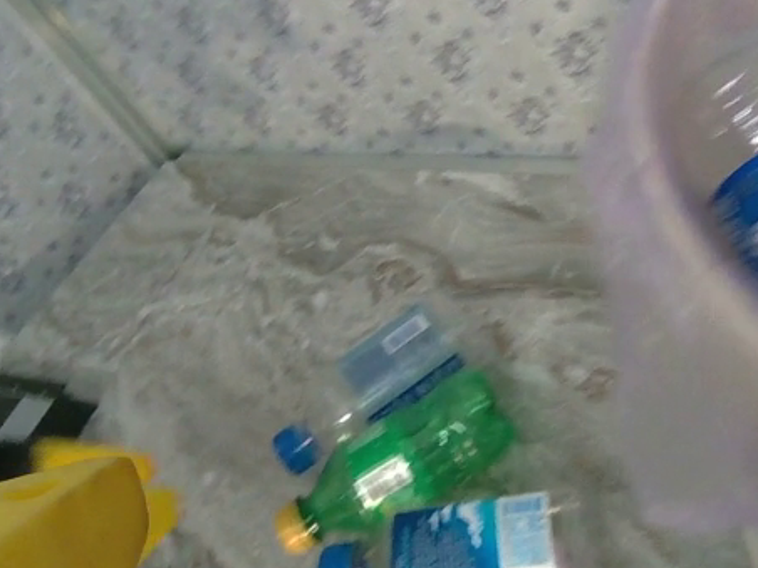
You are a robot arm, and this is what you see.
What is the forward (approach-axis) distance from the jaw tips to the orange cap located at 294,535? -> approximately 21.7cm
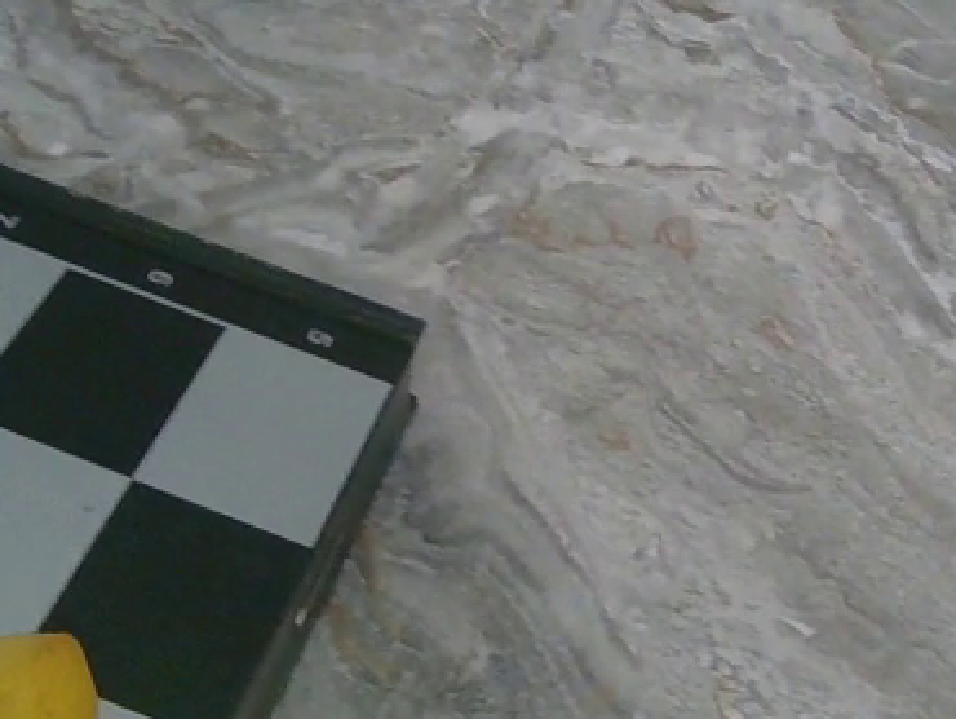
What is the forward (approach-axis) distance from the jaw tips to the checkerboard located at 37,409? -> approximately 11.1cm
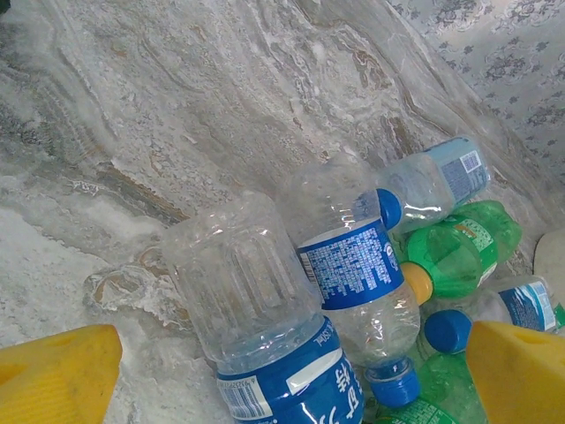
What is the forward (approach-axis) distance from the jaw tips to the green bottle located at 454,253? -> approximately 14.7cm
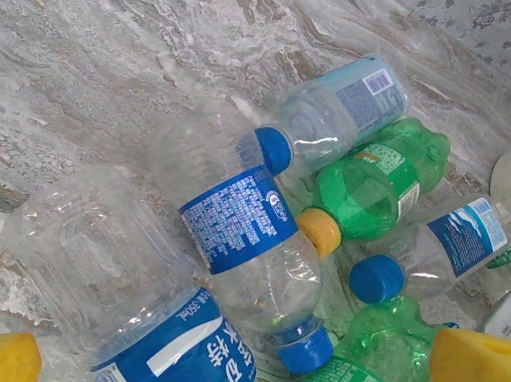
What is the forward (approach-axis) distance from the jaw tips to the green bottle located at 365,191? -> approximately 16.0cm
